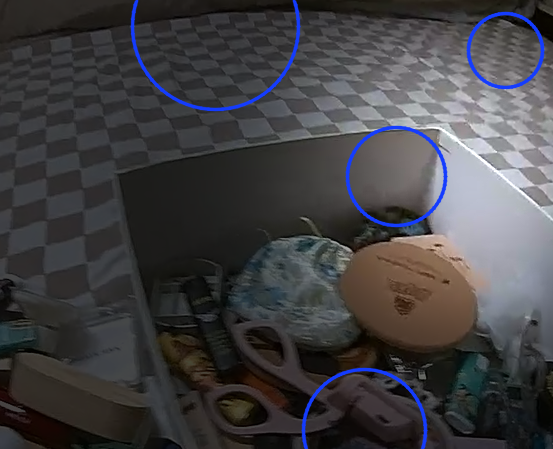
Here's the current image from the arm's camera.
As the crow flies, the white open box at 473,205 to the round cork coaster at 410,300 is 11 cm.
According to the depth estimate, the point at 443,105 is 70 cm from the camera.
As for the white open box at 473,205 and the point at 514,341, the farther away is the white open box at 473,205.
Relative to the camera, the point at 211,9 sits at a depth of 94 cm.
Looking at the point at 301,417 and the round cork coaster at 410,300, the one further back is the round cork coaster at 410,300.
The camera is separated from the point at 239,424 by 27 cm.
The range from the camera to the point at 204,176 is 33 cm.
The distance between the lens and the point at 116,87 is 67 cm.
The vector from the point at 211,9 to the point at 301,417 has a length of 89 cm.
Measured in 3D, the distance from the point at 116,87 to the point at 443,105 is 49 cm.
